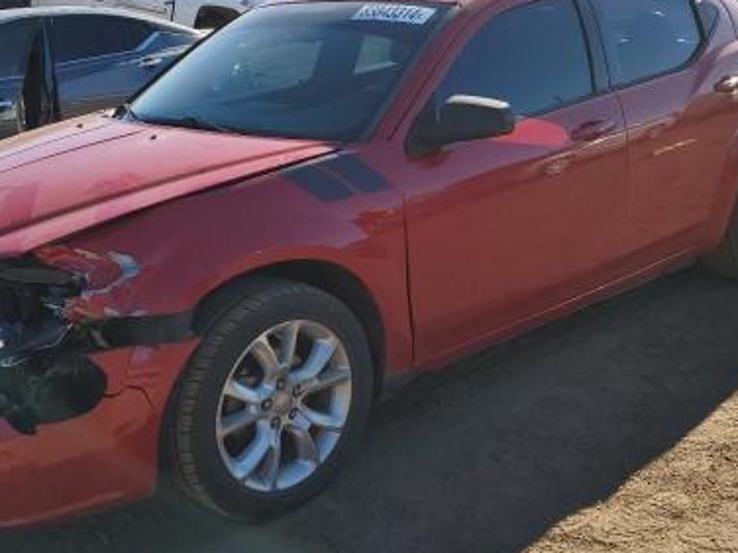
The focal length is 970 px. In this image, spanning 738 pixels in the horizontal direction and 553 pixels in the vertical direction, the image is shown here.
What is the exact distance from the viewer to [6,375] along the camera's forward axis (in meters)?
2.51

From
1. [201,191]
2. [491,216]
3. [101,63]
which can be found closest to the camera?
[201,191]

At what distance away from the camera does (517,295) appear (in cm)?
360

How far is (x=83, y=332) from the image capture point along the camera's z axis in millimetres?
2562

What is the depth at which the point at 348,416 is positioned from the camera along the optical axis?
314cm

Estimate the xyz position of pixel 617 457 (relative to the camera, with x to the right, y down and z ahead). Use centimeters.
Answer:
(84, 61, 336)

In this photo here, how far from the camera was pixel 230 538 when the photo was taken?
9.72 feet

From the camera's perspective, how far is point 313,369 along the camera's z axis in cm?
302

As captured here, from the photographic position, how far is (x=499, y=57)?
3.62 meters

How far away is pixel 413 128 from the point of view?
10.7 ft

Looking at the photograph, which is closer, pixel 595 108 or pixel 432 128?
pixel 432 128

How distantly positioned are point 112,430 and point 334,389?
78 centimetres

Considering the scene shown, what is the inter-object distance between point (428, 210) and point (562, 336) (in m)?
1.40

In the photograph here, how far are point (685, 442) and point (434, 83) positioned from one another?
1.52 metres

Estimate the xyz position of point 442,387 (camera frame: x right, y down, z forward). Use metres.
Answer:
(0.29, 0.44, 3.94)

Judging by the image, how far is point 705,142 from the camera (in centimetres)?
431

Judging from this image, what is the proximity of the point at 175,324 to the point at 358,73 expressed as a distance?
1.35 metres

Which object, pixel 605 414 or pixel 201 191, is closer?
pixel 201 191

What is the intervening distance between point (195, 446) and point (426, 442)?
1.05 meters

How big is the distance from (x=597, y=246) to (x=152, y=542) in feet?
6.69

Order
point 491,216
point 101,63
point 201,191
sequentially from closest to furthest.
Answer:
point 201,191, point 491,216, point 101,63

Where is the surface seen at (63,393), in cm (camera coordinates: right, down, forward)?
(-81, 31, 254)

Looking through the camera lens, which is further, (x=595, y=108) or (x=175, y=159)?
(x=595, y=108)
